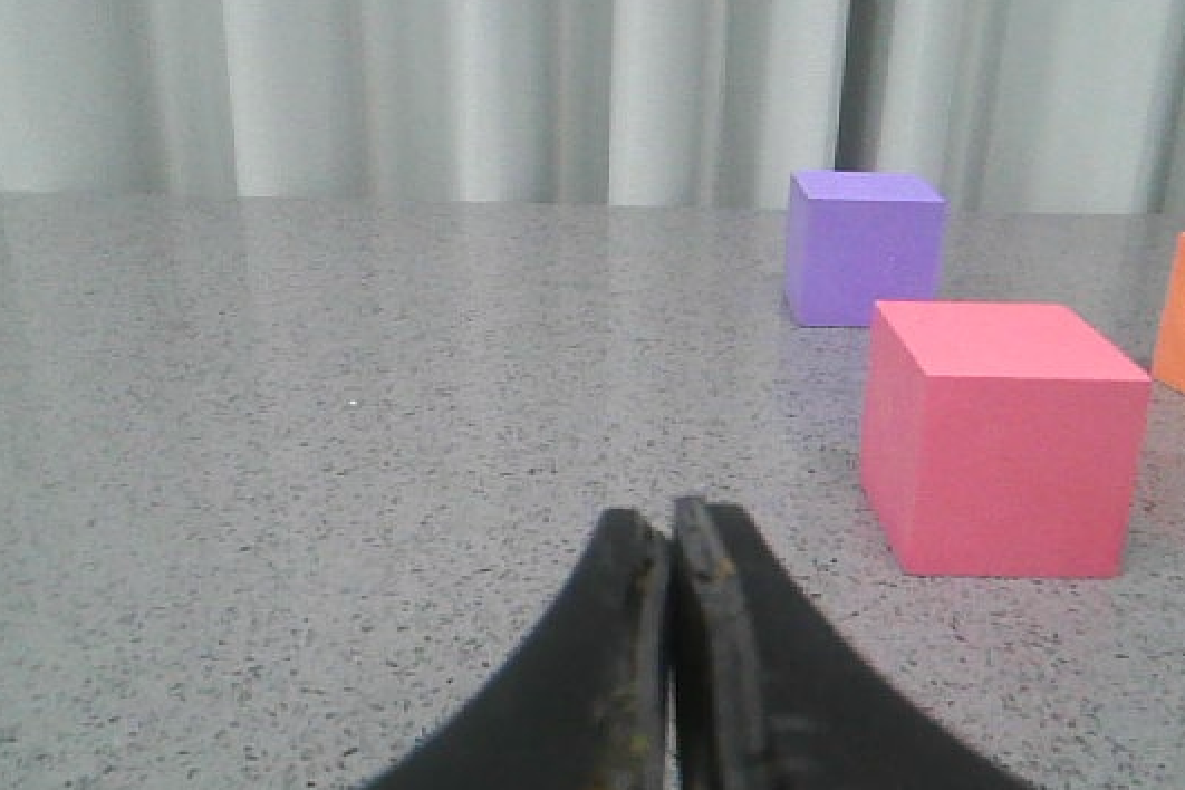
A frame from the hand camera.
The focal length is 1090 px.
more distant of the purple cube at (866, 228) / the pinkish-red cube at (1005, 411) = purple cube
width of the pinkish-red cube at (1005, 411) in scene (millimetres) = 81
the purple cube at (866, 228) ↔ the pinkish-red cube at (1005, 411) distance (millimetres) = 205
